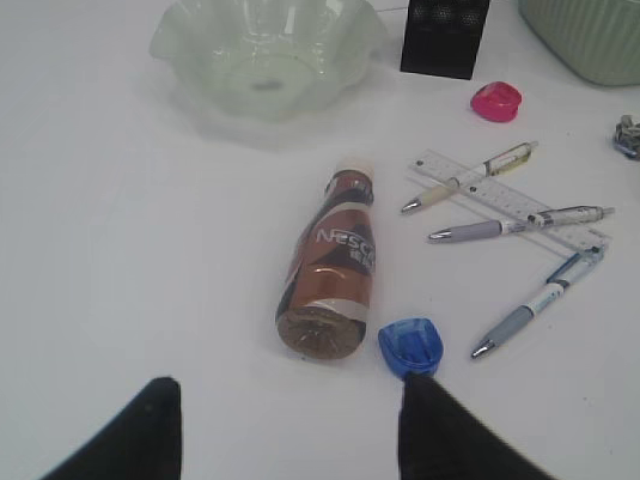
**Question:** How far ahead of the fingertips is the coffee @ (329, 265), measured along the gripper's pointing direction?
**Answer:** 0.248 m

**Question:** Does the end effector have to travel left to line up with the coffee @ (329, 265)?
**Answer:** no

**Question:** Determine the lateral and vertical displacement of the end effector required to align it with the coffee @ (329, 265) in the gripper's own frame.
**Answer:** right 0.028 m / down 0.062 m

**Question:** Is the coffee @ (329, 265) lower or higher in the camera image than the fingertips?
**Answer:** higher

